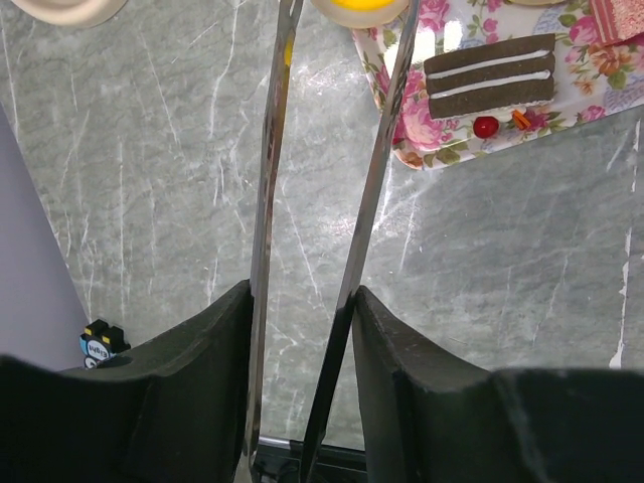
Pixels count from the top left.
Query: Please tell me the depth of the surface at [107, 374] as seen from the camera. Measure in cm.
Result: 6.3
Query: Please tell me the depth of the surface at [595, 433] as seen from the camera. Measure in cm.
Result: 3.1
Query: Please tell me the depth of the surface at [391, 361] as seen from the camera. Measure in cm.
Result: 7.7
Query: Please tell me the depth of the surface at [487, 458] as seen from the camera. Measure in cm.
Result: 3.8
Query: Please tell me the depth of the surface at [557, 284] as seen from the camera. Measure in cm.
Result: 26.1
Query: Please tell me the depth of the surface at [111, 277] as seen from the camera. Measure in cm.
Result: 40.9
